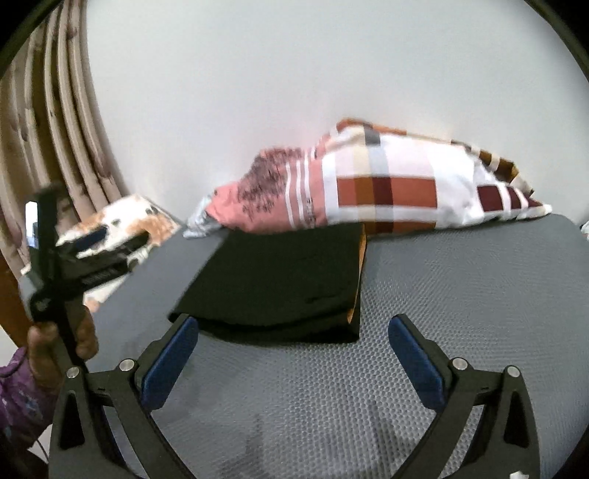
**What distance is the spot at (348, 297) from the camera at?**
about 26.0cm

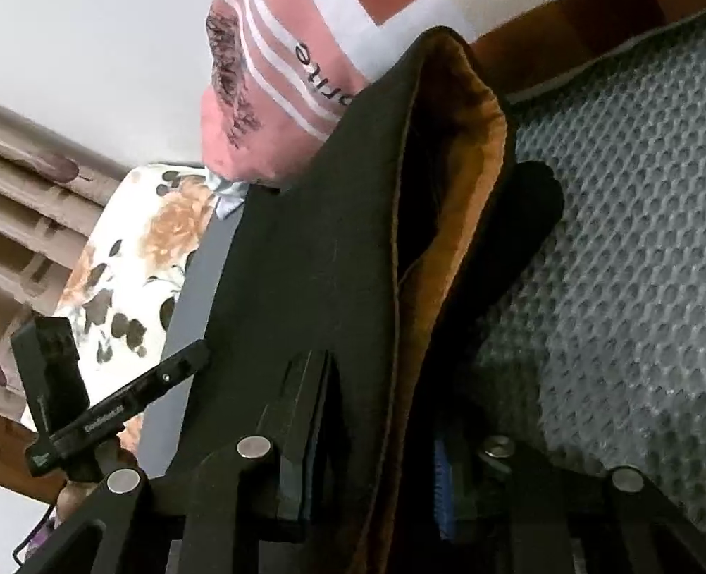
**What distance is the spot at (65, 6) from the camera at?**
about 41.7cm

